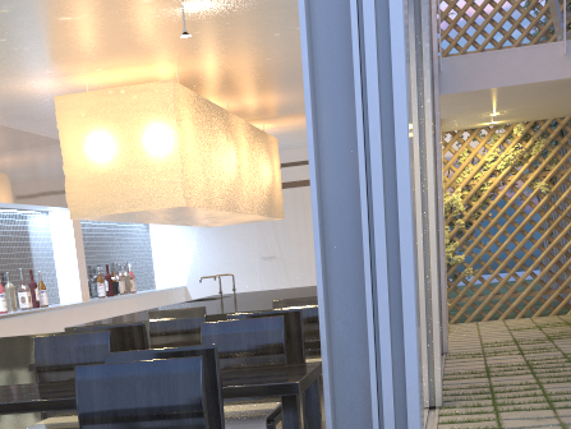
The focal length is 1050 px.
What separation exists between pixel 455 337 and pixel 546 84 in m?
1.44

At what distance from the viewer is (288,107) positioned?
549 cm

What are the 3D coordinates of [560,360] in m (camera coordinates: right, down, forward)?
(1.19, 0.62, 4.68)

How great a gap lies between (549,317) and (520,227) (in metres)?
0.62

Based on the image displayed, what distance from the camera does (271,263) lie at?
7.53 m

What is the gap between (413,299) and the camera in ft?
5.84

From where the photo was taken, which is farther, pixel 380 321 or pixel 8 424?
pixel 8 424

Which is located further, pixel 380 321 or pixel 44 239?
pixel 44 239

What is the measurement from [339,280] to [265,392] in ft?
0.80

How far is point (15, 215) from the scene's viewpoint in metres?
5.33

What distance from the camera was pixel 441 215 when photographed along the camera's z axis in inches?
215

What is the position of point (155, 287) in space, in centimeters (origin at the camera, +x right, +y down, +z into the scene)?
(-92, 50, 762)

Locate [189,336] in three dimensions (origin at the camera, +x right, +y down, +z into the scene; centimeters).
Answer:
(-31, 38, 344)

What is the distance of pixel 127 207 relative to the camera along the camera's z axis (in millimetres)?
3967

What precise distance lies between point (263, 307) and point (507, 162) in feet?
12.6

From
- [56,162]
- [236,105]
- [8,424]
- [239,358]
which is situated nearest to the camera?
[239,358]

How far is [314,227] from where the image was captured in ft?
5.94

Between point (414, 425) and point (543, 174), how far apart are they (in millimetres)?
5888

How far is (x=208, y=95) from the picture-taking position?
4.83 m

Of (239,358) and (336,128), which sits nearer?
(336,128)

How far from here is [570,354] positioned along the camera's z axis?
16.2ft

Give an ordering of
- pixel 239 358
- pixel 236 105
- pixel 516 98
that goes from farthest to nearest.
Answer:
1. pixel 516 98
2. pixel 236 105
3. pixel 239 358

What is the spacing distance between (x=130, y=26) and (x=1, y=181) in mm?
1755
